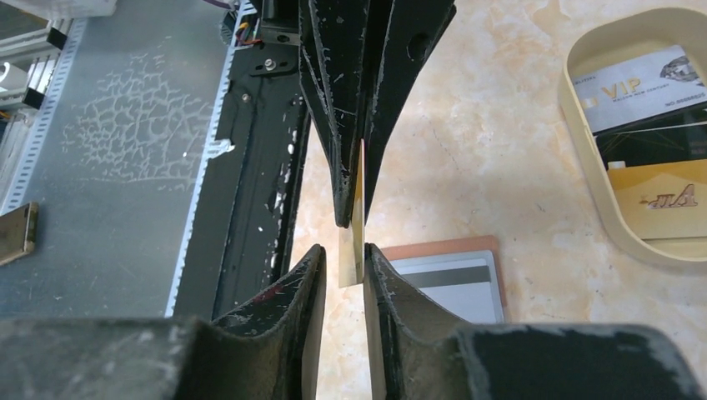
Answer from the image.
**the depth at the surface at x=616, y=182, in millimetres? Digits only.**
269

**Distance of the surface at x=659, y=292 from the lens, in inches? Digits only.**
10.0

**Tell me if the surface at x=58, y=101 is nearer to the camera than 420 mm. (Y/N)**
N

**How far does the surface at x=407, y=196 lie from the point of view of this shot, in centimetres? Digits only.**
34.2

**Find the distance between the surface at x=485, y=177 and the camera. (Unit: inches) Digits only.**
12.6

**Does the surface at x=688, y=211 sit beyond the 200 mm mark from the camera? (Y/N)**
Y

